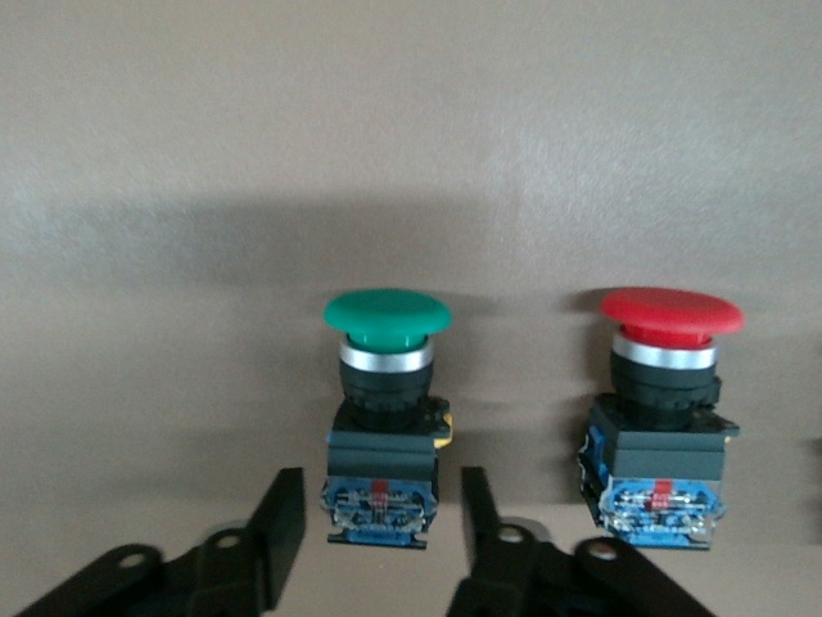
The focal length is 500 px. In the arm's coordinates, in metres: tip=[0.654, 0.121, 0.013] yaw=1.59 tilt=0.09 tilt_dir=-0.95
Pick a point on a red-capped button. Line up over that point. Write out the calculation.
Red-capped button: pixel (663, 318)
Spot straight below the gripper: (381, 491)
Gap right in the picture ≈ 0.083 m
Gap up in the picture ≈ 0.059 m
Picture right, in the arm's axes = (cos(yaw), sin(yaw)) = (cos(1.59), sin(1.59)) = (-0.019, 1.000)
Picture up, in the arm's axes = (-sin(yaw), cos(yaw)) = (-1.000, -0.019)
Move = gap right × picture right + gap up × picture up = 0.083 × (-0.019, 1.000) + 0.059 × (-1.000, -0.019) = (-0.061, 0.082) m
Target = tip + move = (0.654, 0.121) + (-0.061, 0.082) = (0.593, 0.203) m
Length of the move = √((-0.061)² + 0.082²) = 0.102 m
Lined up before the move (within 0.02 m)? 0.102 ≥ 0.02, so no
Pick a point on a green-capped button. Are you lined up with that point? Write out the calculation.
Green-capped button: pixel (380, 320)
Spot straight below the gripper: (381, 491)
Gap right in the picture ≈ 0.003 m
Gap up in the picture ≈ 0.060 m
Picture right, in the arm's axes = (cos(yaw), sin(yaw)) = (cos(1.59), sin(1.59)) = (-0.019, 1.000)
Picture up, in the arm's axes = (-sin(yaw), cos(yaw)) = (-1.000, -0.019)
Move = gap right × picture right + gap up × picture up = 0.003 × (-0.019, 1.000) + 0.060 × (-1.000, -0.019) = (-0.060, 0.002) m
Target = tip + move = (0.654, 0.121) + (-0.060, 0.002) = (0.594, 0.123) m
Length of the move = √((-0.060)² + 0.002²) = 0.060 m
Lined up (within 0.02 m)? 0.060 ≥ 0.02, so no
